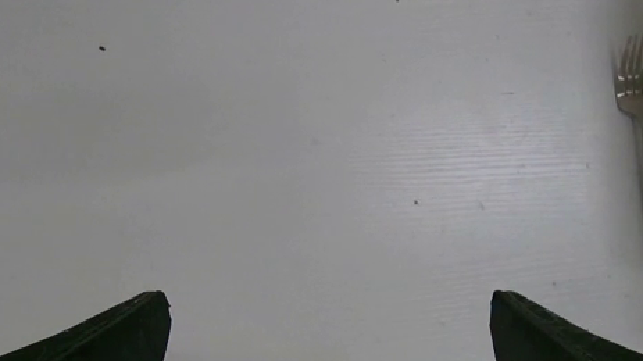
Operator: What forward distance along the approach axis separates the fingertips from the silver fork (centimetres)? Just the number.
Robot: 28.4
Operator: Identify whether the silver fork is left or right of the gripper in the image.
Robot: right
